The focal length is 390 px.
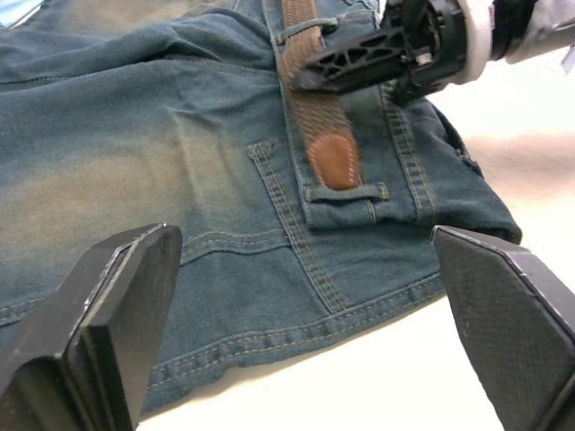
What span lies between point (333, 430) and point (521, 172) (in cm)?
21.0

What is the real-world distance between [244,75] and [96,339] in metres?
0.269

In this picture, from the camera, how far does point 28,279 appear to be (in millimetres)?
208

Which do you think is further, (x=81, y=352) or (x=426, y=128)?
(x=426, y=128)

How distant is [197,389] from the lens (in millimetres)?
174

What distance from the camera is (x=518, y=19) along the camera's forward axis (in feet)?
0.697

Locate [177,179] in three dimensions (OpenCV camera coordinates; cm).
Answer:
(-6.9, -2.2, 24.1)

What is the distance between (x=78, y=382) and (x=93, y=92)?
0.269 meters

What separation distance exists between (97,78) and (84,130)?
0.143ft

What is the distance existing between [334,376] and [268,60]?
240mm

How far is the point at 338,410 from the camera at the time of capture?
0.546 feet

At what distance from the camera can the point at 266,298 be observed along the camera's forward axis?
0.196 metres

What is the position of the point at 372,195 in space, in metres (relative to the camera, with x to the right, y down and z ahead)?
(0.048, -0.011, 0.220)

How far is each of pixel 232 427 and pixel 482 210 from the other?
168mm

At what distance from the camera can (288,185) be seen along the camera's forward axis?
0.768 feet

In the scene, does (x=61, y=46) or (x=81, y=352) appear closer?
(x=81, y=352)

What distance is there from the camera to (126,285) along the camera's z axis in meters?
0.070

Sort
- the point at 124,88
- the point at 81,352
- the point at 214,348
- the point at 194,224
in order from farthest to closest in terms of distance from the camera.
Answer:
the point at 124,88
the point at 194,224
the point at 214,348
the point at 81,352

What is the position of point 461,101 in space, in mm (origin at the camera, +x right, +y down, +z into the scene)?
(137, -90, 303)

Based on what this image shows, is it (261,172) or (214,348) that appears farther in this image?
(261,172)

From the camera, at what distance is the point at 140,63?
293 millimetres

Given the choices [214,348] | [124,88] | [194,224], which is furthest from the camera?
[124,88]

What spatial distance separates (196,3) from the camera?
0.372m
